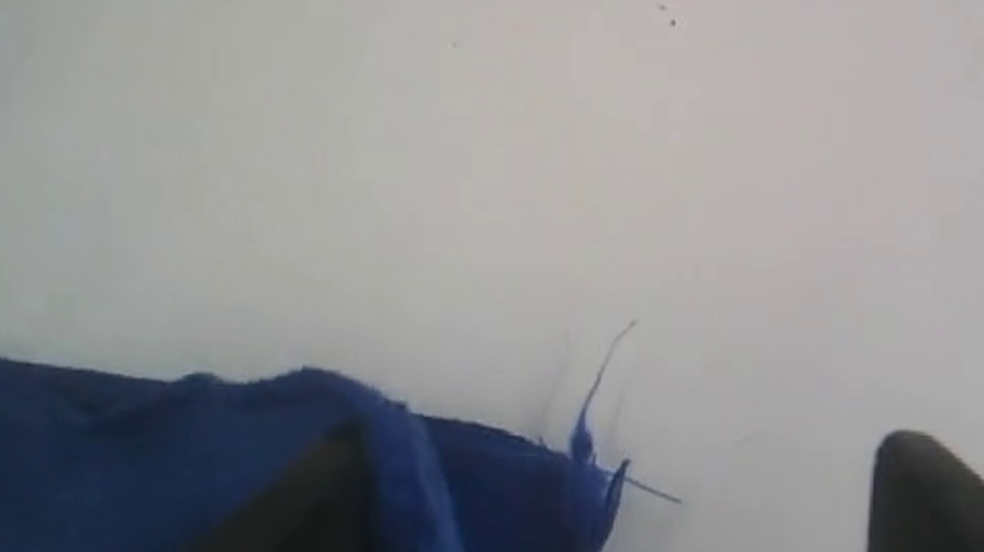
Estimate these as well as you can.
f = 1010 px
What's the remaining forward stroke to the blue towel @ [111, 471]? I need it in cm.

8.5 centimetres or so.

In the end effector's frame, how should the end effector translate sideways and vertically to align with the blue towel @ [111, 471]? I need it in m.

Move 0.110 metres left and 0.051 metres down.

